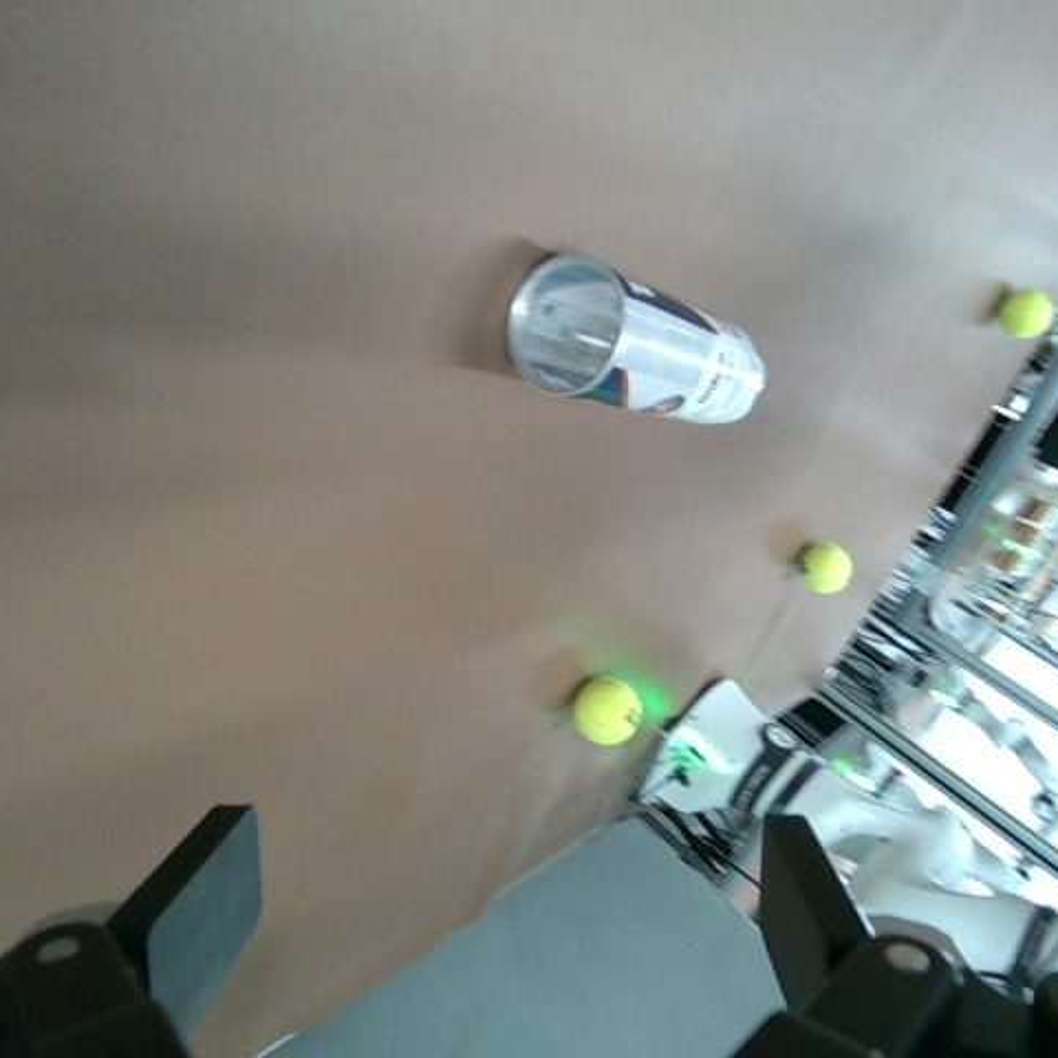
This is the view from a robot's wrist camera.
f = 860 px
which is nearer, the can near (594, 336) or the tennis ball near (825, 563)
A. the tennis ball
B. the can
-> B
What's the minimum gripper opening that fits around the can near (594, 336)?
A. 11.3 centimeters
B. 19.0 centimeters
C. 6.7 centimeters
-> C
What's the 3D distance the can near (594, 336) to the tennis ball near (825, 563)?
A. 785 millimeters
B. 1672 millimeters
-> A
